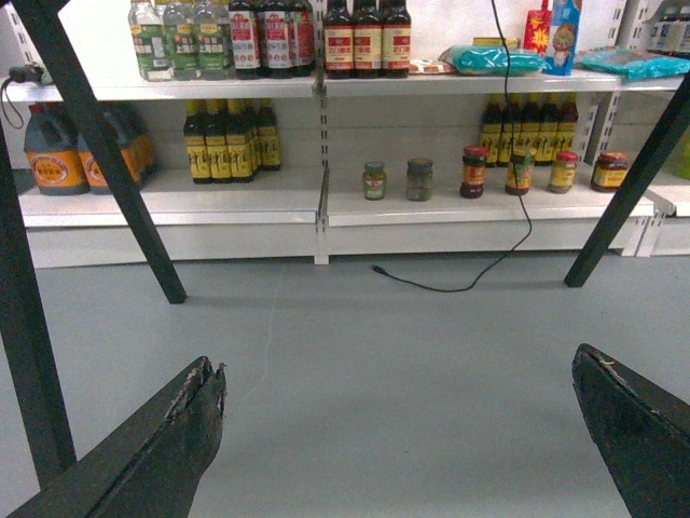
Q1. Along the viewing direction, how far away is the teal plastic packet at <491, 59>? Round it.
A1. 41 in

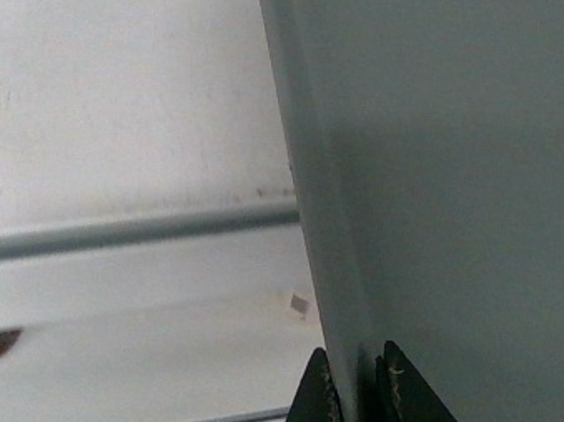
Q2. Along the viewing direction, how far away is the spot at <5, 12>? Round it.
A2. 10 in

